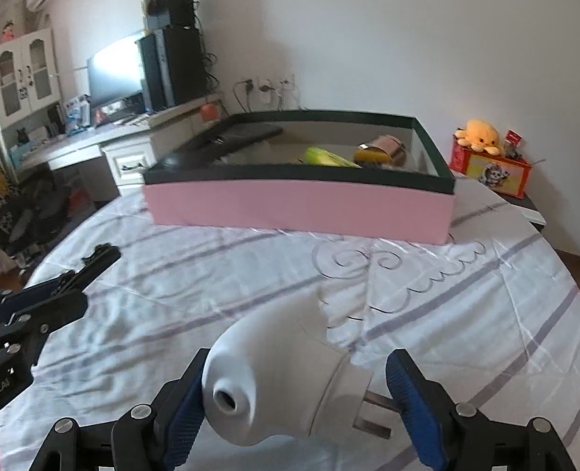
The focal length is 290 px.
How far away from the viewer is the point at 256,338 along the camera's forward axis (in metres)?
0.08

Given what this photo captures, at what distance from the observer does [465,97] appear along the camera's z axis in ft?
3.23

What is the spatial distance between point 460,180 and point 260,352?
1.108ft

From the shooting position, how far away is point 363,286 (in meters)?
0.18

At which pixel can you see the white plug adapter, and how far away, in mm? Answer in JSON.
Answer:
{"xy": [278, 375], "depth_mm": 80}

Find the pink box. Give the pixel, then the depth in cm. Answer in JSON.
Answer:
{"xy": [306, 205], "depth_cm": 23.0}

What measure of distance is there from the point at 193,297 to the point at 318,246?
0.10 meters

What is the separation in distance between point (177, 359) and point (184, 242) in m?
0.12

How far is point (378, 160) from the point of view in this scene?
288 mm

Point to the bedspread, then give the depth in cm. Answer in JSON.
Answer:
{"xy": [471, 315], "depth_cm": 15.1}

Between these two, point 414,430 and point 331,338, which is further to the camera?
point 331,338

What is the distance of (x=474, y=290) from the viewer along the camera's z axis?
16.9cm

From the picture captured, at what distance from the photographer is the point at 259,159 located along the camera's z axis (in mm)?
330

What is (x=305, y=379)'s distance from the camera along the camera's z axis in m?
0.08

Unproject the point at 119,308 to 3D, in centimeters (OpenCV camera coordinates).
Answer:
(-12.7, 4.9, 18.3)

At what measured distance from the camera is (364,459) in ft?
0.31

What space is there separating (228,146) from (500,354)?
0.27 metres

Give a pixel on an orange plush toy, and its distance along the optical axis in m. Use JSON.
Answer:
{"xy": [481, 134], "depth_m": 0.893}

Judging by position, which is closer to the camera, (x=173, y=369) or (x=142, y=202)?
(x=173, y=369)

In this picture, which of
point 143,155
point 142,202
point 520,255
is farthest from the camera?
point 143,155

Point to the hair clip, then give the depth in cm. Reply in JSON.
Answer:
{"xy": [99, 259], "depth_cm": 15.1}

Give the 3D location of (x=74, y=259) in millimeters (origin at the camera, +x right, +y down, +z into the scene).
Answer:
(-226, 15, 242)
